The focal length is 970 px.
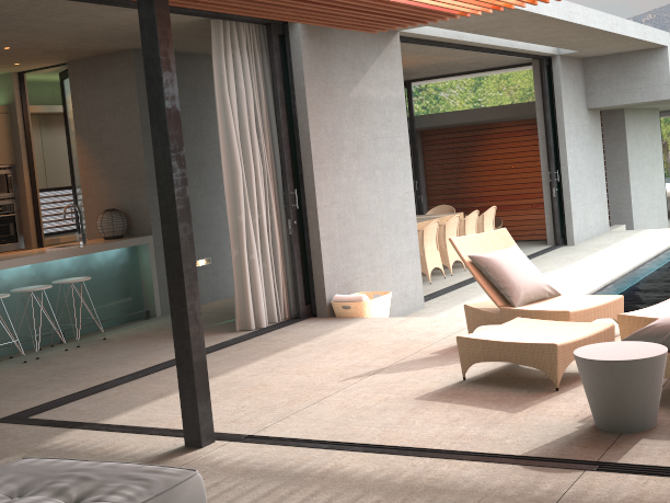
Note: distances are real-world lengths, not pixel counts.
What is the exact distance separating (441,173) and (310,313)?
44.1 ft

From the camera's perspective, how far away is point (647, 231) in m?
17.8

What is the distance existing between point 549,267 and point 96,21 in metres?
7.97

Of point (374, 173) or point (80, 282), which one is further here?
point (374, 173)

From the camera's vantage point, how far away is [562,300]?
7602 millimetres

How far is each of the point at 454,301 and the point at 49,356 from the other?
16.5 ft

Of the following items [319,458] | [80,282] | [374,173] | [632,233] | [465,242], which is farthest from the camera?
[632,233]

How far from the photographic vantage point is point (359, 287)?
10.2 meters

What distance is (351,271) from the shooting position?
10.1m

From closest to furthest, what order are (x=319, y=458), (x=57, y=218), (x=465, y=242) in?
(x=319, y=458) < (x=465, y=242) < (x=57, y=218)

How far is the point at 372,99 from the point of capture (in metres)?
10.6

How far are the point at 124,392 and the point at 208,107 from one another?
17.3ft

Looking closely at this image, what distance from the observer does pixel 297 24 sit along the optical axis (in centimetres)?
937

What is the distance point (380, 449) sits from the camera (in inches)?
198

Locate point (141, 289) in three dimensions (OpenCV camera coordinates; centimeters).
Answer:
(-214, 42, 1071)

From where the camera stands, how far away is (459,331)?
26.9 ft

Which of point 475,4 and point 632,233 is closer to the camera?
point 475,4

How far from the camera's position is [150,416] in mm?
6283

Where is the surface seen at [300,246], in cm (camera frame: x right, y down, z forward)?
(-34, -6, 965)

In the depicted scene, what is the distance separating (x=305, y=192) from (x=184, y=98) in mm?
2498

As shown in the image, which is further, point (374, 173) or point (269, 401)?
point (374, 173)

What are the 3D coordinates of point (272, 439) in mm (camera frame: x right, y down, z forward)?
(-351, 1048, 5428)

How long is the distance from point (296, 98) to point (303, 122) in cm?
25
